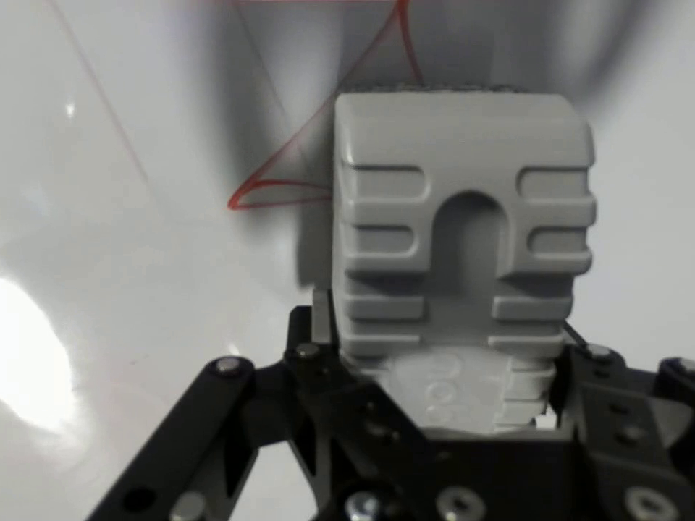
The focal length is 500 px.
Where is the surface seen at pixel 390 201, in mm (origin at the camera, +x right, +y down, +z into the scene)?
(9, -13, 109)

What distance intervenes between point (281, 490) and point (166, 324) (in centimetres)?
9.8

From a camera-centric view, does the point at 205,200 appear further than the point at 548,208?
Yes

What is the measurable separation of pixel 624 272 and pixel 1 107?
0.678 feet

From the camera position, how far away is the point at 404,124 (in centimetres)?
10.9

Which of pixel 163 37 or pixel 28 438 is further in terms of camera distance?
pixel 28 438

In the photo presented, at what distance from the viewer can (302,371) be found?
0.113 m

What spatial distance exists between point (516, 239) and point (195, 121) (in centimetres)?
8.8

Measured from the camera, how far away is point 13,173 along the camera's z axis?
12.2cm

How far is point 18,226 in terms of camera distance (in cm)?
12.9

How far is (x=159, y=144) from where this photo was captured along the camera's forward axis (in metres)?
0.132

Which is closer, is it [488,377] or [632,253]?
[488,377]

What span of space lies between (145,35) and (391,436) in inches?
4.23

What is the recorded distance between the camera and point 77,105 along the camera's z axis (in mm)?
120

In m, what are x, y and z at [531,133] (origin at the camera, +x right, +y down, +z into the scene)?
(0.040, -0.028, 0.110)

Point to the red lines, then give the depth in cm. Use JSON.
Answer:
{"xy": [239, 193], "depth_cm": 14.7}

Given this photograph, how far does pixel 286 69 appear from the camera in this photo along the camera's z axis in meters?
0.135

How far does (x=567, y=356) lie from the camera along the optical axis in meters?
0.132
